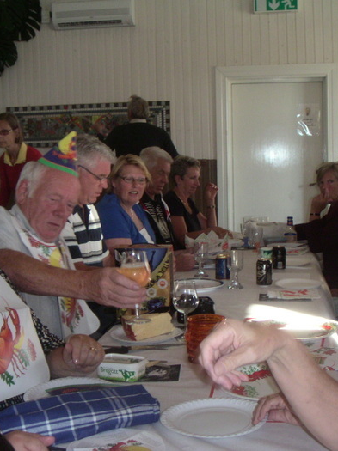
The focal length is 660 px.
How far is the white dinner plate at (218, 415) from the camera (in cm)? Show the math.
Opposite edges: (166, 427), (263, 423)
Actual size: about 21.1 cm
Size in the image = sqrt((263 - 166)^2 + (427 - 423)^2) = 97 px
Distance from the camera = focal length * actual size / size in the image = 660 * 21.1 / 97 = 143.6 cm
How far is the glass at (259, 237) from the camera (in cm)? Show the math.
Opposite edges: (258, 226), (258, 251)
Actual size: about 14.7 cm
Size in the image = 251 - 226 = 25 px
Distance from the camera = focal length * actual size / size in the image = 660 * 14.7 / 25 = 388.1 cm
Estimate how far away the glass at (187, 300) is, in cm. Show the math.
Opposite edges: (185, 280), (185, 326)
Actual size: about 15.1 cm
Size in the image = 326 - 280 = 46 px
Distance from the camera = focal length * actual size / size in the image = 660 * 15.1 / 46 = 216.7 cm
